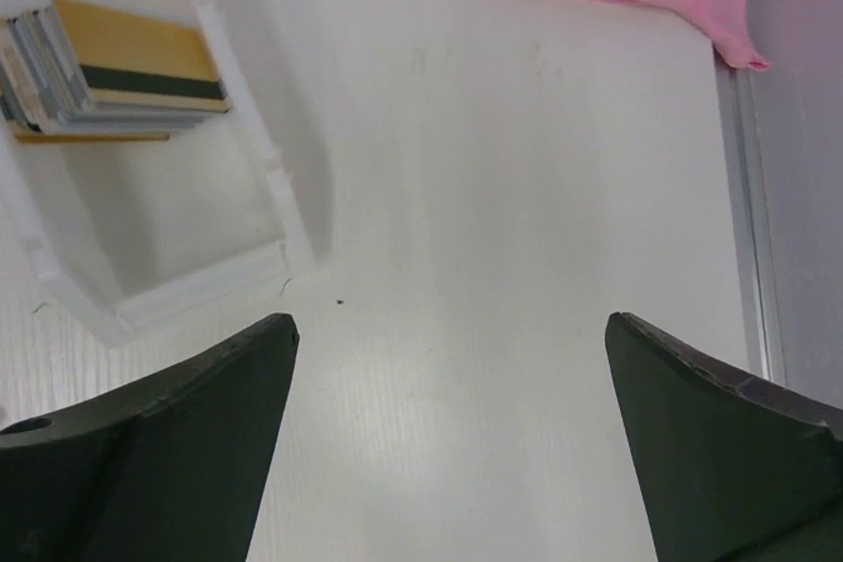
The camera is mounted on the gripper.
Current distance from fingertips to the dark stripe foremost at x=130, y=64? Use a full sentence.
The dark stripe foremost at x=130, y=64 is located 0.240 meters from the end effector's fingertips.

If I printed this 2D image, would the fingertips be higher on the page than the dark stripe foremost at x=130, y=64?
No.

